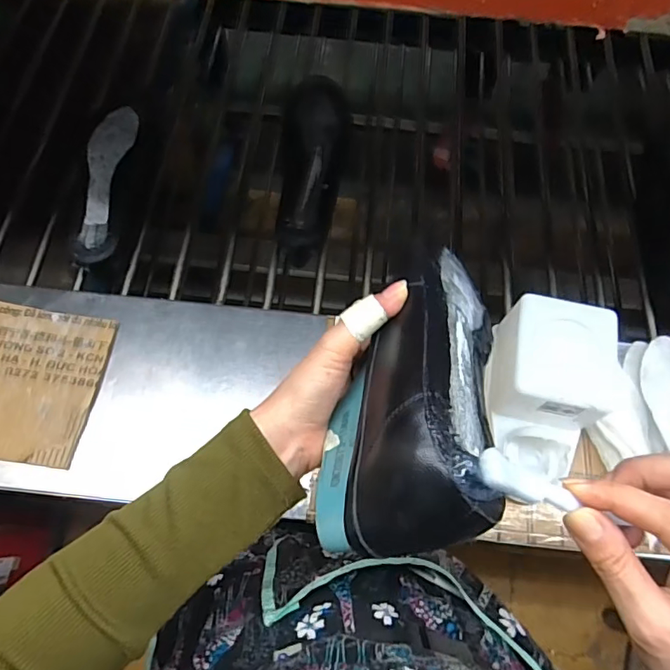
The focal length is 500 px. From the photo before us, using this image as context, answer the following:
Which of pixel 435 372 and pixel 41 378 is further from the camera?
pixel 41 378

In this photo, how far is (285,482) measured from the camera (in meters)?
0.292

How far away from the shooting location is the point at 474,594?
0.393 m

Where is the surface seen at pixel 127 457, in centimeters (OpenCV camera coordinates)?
(-22.8, 13.5, 54.8)

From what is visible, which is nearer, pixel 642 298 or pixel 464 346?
pixel 464 346

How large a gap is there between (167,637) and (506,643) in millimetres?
256

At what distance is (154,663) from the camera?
370 mm

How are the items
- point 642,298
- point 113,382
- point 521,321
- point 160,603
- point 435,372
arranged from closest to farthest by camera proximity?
point 435,372 → point 160,603 → point 521,321 → point 113,382 → point 642,298

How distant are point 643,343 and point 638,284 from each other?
173 mm

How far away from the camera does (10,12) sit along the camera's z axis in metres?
0.880

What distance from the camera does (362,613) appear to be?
1.077 feet

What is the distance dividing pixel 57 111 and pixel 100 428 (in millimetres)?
552

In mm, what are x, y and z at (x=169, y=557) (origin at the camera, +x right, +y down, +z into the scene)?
(-91, 122, 272)

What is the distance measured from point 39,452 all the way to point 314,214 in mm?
429

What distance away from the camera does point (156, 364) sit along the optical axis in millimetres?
580

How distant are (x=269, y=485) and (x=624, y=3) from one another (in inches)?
12.95

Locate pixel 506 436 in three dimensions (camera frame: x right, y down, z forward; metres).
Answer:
(0.177, 0.104, 0.513)

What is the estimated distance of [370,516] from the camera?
0.748 ft

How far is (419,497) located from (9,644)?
222 millimetres

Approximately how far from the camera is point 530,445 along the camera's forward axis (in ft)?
1.715

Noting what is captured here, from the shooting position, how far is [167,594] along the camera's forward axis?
27.4 centimetres

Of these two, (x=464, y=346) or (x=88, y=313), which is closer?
(x=464, y=346)

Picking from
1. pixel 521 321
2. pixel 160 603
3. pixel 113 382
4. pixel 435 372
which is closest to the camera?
pixel 435 372
